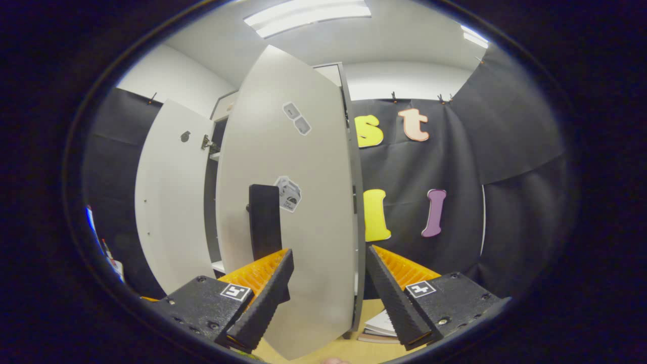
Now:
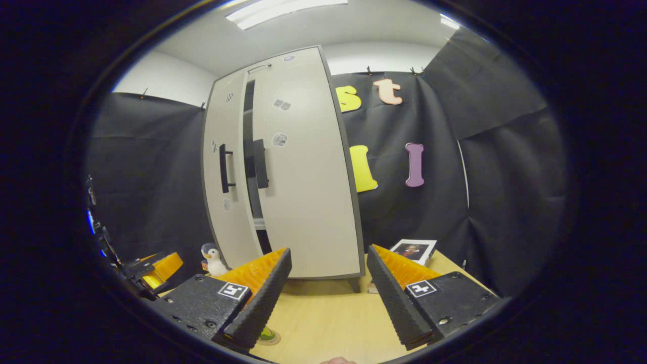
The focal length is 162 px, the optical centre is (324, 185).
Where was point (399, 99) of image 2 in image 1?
[425, 134]
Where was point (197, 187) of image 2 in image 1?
hidden
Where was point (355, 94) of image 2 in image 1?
[377, 126]
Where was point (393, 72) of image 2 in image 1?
[420, 100]
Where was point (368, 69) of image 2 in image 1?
[393, 94]
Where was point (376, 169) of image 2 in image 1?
[392, 217]
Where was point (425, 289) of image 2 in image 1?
on the gripper
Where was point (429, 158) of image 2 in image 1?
[449, 206]
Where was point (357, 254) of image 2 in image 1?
[349, 324]
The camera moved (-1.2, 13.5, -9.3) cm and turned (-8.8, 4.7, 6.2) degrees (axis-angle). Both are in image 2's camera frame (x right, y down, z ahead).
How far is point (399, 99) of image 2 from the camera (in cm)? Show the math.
Match in image 1: (425, 134)
Lens distortion: too large to triangulate
Depth by eye ~ 85.8 cm
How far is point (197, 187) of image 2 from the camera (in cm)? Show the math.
Match in image 1: hidden, so can't triangulate
Depth by eye ~ 93.6 cm
